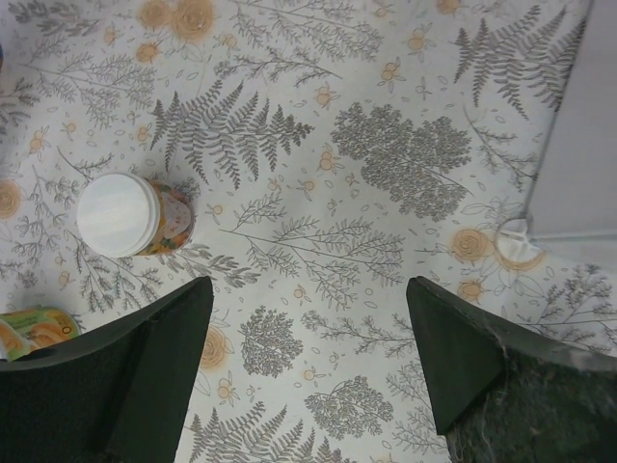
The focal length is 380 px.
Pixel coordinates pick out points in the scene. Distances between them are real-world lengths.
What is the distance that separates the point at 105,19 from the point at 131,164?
152mm

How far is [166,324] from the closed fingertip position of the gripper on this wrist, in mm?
61

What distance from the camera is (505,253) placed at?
31.0cm

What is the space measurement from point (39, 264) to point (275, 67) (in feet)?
0.997

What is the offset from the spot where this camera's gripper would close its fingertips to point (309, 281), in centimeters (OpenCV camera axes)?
(-0.1, 2.2, 18.7)

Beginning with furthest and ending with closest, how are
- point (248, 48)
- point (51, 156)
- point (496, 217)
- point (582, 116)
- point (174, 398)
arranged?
point (51, 156) → point (248, 48) → point (496, 217) → point (582, 116) → point (174, 398)

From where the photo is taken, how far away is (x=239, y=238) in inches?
13.66

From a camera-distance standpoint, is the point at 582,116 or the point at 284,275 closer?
the point at 582,116

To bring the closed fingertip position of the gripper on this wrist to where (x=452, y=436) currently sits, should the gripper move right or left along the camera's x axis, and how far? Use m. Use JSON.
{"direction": "right", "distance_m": 0.039}

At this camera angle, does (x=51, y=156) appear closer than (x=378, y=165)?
No

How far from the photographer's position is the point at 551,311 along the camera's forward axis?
30.9cm

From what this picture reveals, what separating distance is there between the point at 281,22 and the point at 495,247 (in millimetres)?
279

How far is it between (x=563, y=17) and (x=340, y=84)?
19.5cm

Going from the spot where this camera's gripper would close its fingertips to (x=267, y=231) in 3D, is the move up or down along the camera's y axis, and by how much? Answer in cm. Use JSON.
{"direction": "up", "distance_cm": 2.3}

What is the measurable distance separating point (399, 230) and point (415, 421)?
0.537 ft

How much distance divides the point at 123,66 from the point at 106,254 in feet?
0.667

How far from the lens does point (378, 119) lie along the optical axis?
13.16 inches

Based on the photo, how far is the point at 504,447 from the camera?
76mm

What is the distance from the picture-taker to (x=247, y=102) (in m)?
0.351

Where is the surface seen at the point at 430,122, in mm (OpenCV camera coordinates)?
(103, -99, 328)

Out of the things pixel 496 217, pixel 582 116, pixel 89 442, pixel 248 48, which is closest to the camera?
pixel 89 442

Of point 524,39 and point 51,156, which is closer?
point 524,39

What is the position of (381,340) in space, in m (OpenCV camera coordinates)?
(0.060, 0.091, 0.326)

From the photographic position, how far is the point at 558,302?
0.308 m

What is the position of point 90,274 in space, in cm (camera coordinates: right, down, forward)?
(-21.7, 3.8, 36.6)

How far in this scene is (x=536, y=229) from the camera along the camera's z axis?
0.281m

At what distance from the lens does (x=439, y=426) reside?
0.375 feet
